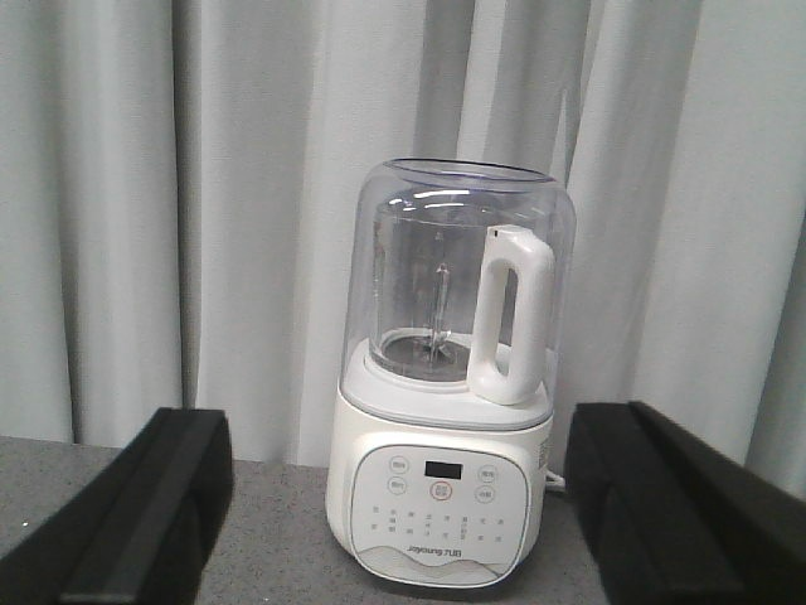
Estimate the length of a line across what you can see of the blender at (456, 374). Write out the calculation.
Real size ≈ 19.8 cm
Endpoints: (342, 362), (554, 386)
Apparent size = √((554 - 342)² + (386 - 362)²) = 213 px
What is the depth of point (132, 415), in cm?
72.9
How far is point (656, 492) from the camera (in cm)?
8.6
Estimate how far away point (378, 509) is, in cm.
52.2
